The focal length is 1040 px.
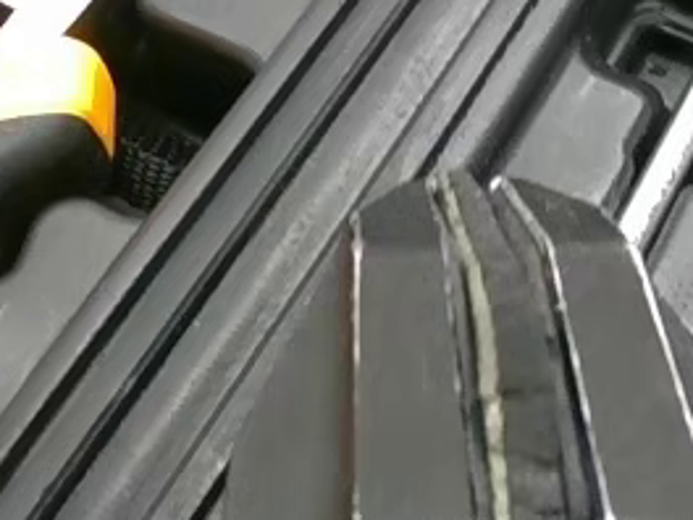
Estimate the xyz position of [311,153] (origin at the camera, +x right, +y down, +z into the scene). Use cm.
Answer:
(-0.4, -1.1, 10.8)

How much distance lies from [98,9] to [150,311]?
4.2 centimetres

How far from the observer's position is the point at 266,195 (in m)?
0.11

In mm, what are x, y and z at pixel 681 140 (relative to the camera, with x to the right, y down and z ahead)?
(39, -14, 118)

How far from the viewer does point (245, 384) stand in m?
0.10

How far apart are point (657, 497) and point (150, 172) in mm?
78

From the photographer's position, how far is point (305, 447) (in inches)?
2.45

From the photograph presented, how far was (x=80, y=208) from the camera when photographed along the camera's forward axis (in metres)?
0.11

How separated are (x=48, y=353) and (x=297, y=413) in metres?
0.04

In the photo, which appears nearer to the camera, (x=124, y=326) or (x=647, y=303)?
(x=647, y=303)

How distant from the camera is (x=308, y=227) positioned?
0.340 ft

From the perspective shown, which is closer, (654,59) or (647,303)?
(647,303)

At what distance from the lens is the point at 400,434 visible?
0.197 ft

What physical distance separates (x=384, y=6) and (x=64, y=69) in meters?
0.04

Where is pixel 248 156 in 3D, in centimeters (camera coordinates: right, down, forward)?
(-1.0, -1.1, 10.8)

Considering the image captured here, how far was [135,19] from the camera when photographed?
0.13 metres

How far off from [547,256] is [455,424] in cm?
1.7

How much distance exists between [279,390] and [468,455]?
0.01 m

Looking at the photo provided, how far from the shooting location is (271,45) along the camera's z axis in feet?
0.39

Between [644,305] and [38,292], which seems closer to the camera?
[644,305]

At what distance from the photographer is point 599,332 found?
66mm
